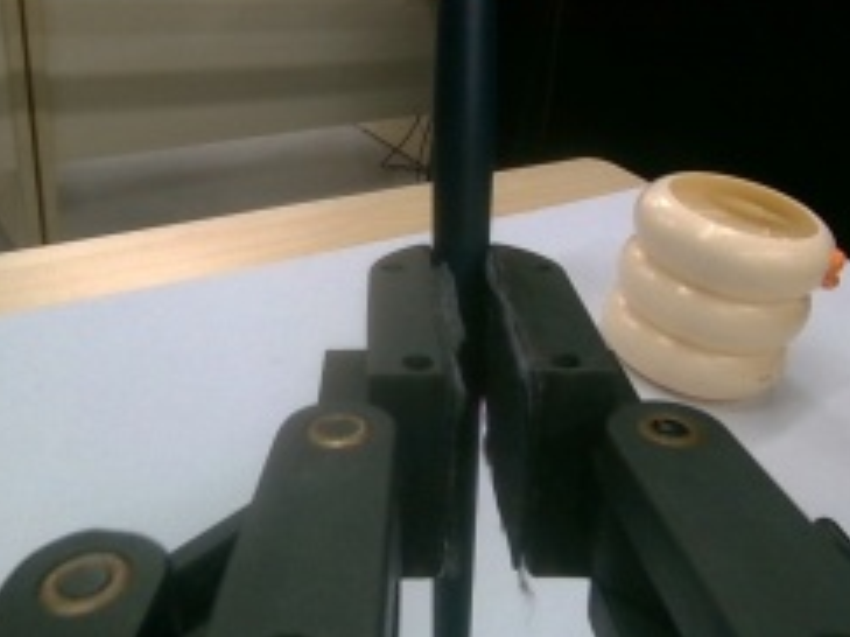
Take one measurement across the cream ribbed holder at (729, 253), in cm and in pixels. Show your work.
Real span ≈ 9.7 cm
Edges: (619, 255), (804, 317)
Span in pixels = √((804 - 619)² + (317 - 255)²) = 195 px
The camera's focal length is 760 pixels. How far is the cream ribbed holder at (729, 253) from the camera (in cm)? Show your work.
Distance = focal length · real span / span in pixels = 760 · 9.7 / 195 = 37.8 cm
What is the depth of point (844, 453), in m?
0.392
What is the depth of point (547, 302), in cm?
8.5
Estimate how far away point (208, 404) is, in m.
0.357
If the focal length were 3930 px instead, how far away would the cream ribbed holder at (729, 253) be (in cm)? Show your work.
Distance = focal length · real span / span in pixels = 3930 · 9.7 / 195 = 195.5 cm
